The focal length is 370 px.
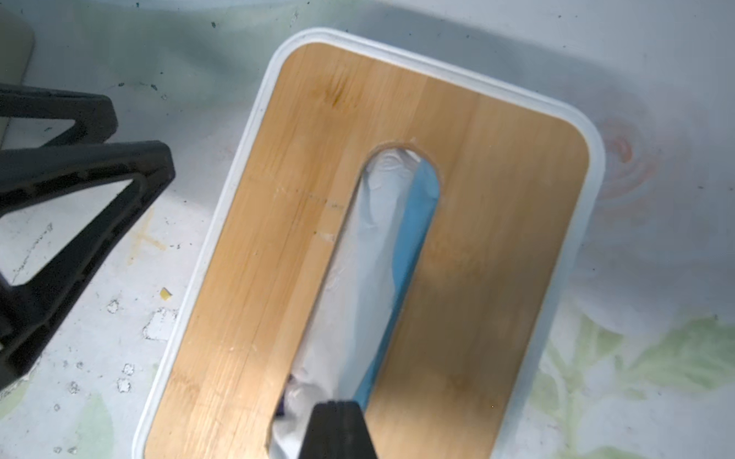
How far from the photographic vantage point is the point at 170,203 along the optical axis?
0.655ft

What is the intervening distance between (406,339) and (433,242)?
33 mm

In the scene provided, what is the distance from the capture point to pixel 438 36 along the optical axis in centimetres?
19.8

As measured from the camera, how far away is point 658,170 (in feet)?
0.636

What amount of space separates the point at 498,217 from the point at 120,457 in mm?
227

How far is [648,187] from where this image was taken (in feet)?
0.636

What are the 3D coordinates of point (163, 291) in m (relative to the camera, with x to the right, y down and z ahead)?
(-0.114, 0.032, 0.198)

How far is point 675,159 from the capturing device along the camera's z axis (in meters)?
0.194

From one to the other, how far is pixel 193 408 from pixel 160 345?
0.274 ft

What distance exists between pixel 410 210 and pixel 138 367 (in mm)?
175

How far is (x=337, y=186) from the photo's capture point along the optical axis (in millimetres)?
136

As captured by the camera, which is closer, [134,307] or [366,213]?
[366,213]

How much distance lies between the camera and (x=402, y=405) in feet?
0.431

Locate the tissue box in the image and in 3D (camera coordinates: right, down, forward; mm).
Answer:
[480, 235], at (38, 2, 135)

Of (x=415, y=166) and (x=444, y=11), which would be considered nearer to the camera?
(x=415, y=166)

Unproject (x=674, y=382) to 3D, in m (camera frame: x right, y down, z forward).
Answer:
(0.138, 0.064, 0.191)

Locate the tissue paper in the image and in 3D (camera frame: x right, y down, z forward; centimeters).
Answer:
[359, 275], at (-0.3, 1.4, 12.9)

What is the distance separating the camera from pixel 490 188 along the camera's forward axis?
0.135m

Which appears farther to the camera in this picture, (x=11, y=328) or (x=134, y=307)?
(x=134, y=307)
